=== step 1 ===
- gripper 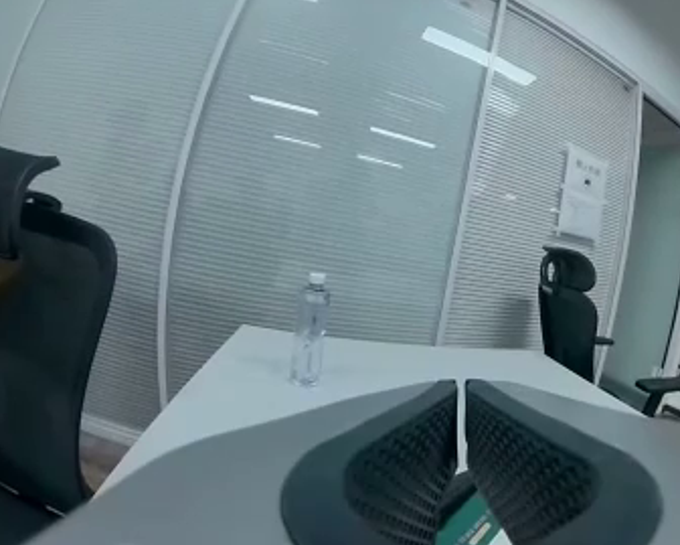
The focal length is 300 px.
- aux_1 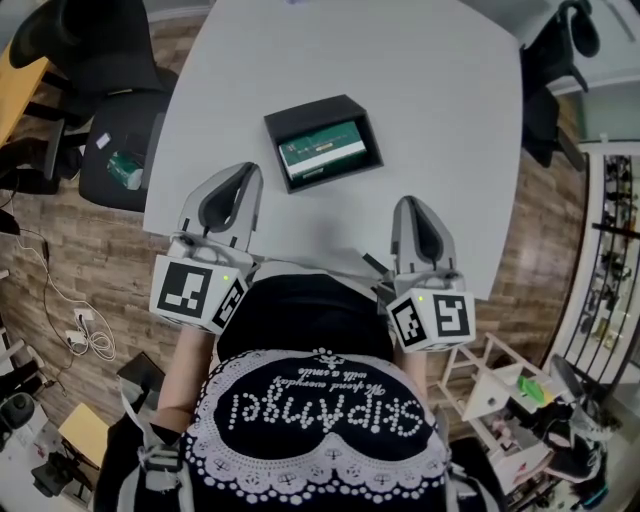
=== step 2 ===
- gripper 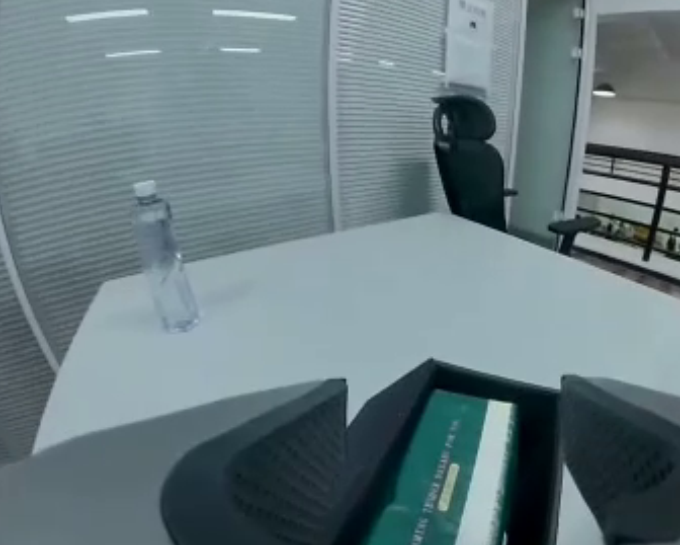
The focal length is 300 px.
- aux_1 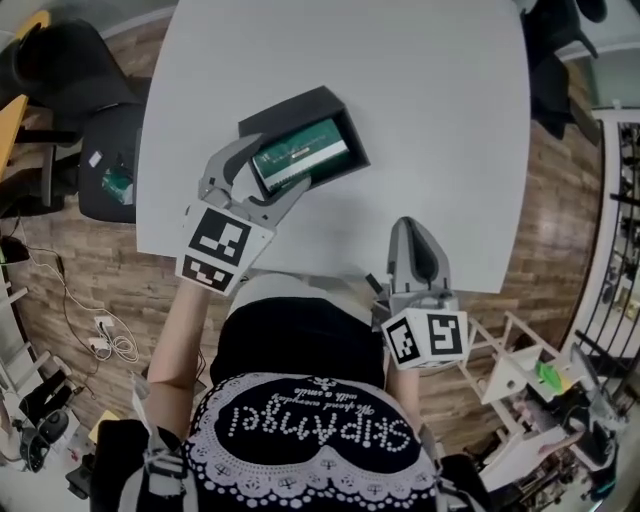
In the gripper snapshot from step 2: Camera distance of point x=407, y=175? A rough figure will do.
The camera's distance to point x=407, y=175 comes out to 49 inches.
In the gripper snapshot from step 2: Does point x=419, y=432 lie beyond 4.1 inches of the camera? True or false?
true
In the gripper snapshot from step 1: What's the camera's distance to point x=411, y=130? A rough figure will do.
The z-distance from the camera to point x=411, y=130 is 44 inches.
